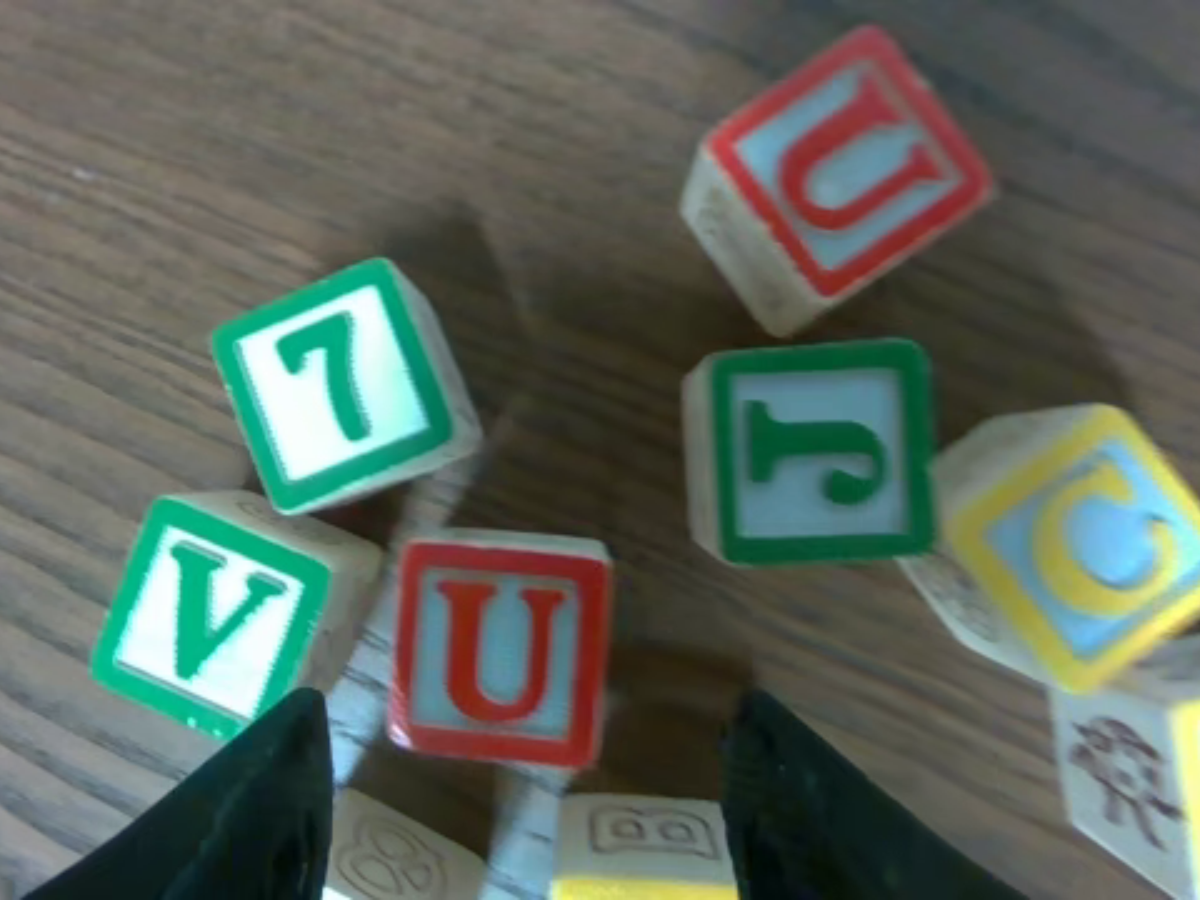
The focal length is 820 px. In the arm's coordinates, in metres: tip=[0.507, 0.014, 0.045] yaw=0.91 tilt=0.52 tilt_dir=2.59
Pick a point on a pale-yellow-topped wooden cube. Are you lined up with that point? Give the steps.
Pale-yellow-topped wooden cube: at (1088, 561)
Spot straight below the gripper: (519, 698)
Error right in the image ~ 0.077 m
Error up in the image ~ 0.020 m
Image right, in the arm's axes = (cos(yaw), sin(yaw)) = (cos(0.91), sin(0.91)) = (0.614, 0.790)
Image up, in the arm's axes = (-sin(yaw), cos(yaw)) = (-0.790, 0.614)
Move = error right * image right + error up * image up = 0.077 * (0.614, 0.790) + 0.020 * (-0.790, 0.614) = (0.031, 0.073) m
Goal = tip + move = (0.507, 0.014) + (0.031, 0.073) = (0.538, 0.087) m
Distance to move = sqrt(0.031**2 + 0.073**2) = 0.079 m
Lined up (within 0.02 m)? 0.079 >= 0.02, so no
